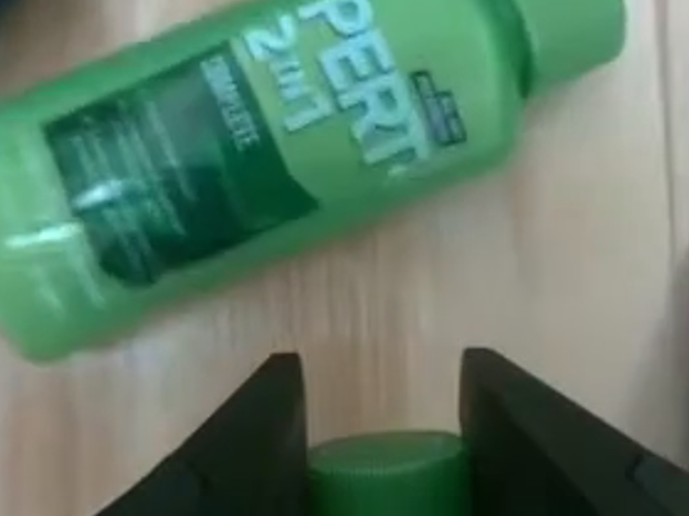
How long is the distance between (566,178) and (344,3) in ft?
0.16

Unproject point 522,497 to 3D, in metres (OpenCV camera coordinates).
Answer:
(0.017, 0.024, 0.080)

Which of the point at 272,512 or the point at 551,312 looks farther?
the point at 551,312

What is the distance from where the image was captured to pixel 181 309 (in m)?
0.13

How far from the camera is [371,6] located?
10.8cm

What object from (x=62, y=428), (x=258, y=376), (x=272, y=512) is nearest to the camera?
(x=272, y=512)

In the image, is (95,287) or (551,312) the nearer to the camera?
(95,287)

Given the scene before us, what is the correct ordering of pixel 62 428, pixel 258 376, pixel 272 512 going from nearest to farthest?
pixel 272 512
pixel 258 376
pixel 62 428

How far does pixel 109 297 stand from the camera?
109mm

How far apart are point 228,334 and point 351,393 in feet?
0.07

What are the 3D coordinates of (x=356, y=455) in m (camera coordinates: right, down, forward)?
(0.001, 0.023, 0.095)

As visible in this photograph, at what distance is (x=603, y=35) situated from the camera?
0.11 meters

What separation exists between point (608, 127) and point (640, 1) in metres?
0.02

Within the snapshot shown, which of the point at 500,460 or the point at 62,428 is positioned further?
the point at 62,428

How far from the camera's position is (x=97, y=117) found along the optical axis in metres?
0.11

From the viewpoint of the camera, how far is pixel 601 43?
11.5cm

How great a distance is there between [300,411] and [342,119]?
3.9 centimetres

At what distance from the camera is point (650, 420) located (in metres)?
0.13

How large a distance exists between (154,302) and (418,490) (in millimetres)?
46

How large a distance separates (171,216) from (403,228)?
4.1 centimetres

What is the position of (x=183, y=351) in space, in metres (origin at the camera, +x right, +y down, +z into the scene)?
(-0.026, 0.015, 0.131)

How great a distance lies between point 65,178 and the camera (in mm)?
105

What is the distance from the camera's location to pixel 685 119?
0.13m
